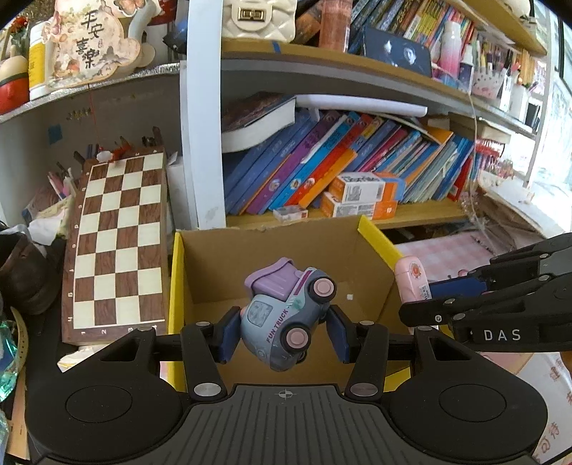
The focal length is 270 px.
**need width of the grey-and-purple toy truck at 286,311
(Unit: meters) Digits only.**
0.036

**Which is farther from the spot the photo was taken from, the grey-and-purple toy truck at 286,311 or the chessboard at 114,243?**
chessboard

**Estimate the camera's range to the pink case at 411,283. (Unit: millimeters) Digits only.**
181

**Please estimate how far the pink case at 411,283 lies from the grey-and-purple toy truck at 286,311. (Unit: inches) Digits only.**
4.2

